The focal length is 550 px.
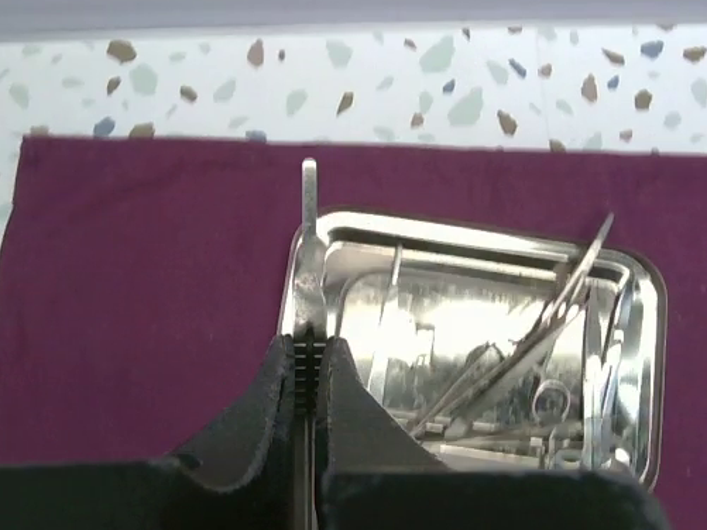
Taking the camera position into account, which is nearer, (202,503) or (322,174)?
(202,503)

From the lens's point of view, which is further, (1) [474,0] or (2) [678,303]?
(1) [474,0]

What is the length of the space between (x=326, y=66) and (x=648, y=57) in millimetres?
238

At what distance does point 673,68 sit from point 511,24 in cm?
12.4

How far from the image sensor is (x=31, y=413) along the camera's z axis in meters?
0.34

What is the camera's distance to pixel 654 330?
361mm

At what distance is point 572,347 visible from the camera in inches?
14.10

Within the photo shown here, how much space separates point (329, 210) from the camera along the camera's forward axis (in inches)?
14.35

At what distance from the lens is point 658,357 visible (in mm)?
359

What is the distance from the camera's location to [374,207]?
368 millimetres

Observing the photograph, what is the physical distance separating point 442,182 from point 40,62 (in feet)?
0.95

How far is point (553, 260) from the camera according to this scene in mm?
367

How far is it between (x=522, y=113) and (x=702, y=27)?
0.532 feet

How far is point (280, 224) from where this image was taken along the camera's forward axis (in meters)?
0.36

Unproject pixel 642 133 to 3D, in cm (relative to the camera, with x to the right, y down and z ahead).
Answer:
(20.7, -9.4, 39.1)

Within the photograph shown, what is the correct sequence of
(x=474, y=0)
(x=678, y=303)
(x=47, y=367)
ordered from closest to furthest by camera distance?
(x=47, y=367) → (x=678, y=303) → (x=474, y=0)

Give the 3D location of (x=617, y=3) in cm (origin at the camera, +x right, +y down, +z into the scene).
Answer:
(19.8, -19.6, 40.6)

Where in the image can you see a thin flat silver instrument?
(308,237)
